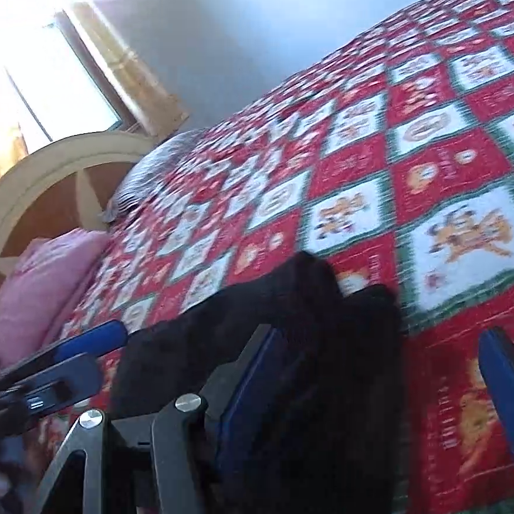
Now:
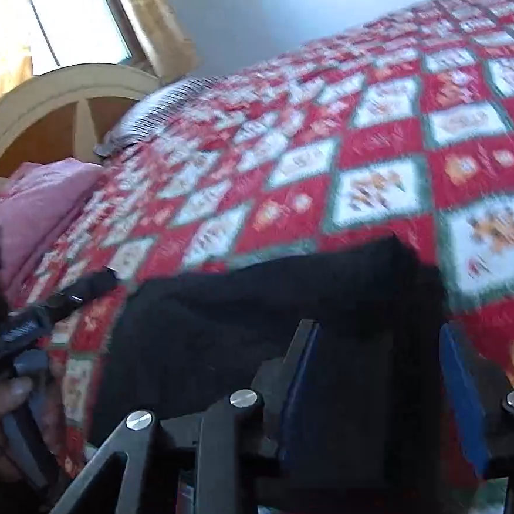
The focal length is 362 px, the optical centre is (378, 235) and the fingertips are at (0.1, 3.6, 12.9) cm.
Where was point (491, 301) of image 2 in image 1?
[448, 315]
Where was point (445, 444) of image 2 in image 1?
[405, 477]
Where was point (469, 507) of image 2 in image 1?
out of view
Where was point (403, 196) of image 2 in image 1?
[366, 217]
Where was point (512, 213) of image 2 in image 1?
[472, 214]
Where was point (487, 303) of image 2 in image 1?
[444, 318]
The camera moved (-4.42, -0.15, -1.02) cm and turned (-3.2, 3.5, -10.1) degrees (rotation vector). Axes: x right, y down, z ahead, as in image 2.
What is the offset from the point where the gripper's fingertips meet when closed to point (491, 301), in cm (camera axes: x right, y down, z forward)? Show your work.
Same point in image 1: (448, 315)
Lens distortion: small
Corrected for the turn = (448, 315) rotated by (3.2, -3.5, 10.1) degrees = (412, 302)
Disparity in x = 412 - 491 = -79 px
Pixels from centre = 412 - 378 = 34 px
Depth = (focal length * move right - pixels from centre * move ahead) / disparity = (362 * (-4.42) - 34 * (-1.02)) / (-79) = (-1600.04 - (-34.68)) / (-79) = -1565.36 / (-79) = 19.8 cm
Right of the camera ~ 6.5 cm
Down from the camera ~ 3.8 cm
Offset = (right, down, depth) - fingertips = (6.5, 3.8, 19.8) - (0.1, 3.6, 12.9) = (6.4, 0.2, 6.9) cm
Would the fingertips close on that exact spot? no
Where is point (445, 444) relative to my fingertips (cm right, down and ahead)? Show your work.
Same point in image 1: (405, 477)
Lens distortion: too large to triangulate
Estimated depth ~ 13.9 cm
Right of the camera ~ 3.0 cm
Down from the camera ~ 9.3 cm
Offset = (right, down, depth) - fingertips = (3.0, 9.3, 13.9) - (0.1, 3.6, 12.9) = (2.9, 5.7, 1.0) cm
Would the fingertips close on that exact spot? no
